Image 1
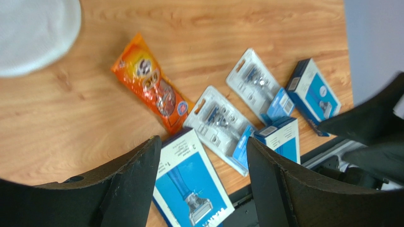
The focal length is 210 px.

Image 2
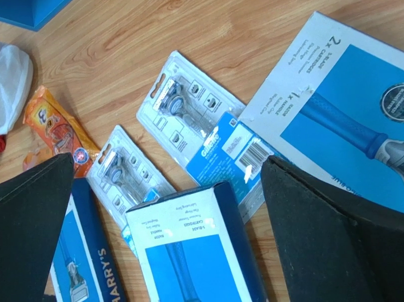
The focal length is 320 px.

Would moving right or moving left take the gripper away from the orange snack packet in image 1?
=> right
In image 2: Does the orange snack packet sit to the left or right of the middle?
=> left
